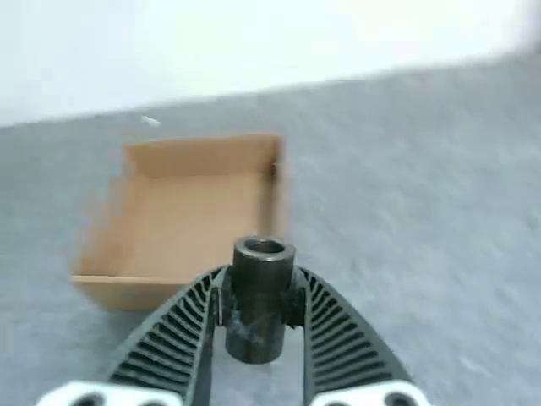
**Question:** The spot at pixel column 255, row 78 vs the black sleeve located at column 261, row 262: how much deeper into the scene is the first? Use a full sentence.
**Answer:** Measured from the camera, the spot at pixel column 255, row 78 sits behind the black sleeve located at column 261, row 262 by 0.356 m.

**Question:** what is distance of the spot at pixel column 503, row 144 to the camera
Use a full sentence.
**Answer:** From where the picture was taken, the spot at pixel column 503, row 144 is about 0.366 m away.

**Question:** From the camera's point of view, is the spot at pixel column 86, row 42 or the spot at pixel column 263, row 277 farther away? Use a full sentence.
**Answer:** Of the spot at pixel column 263, row 277 and the spot at pixel column 86, row 42, the one with the larger depth is the spot at pixel column 86, row 42.

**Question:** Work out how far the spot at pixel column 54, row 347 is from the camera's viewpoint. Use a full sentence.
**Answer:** The camera is separated from the spot at pixel column 54, row 347 by 0.305 m.

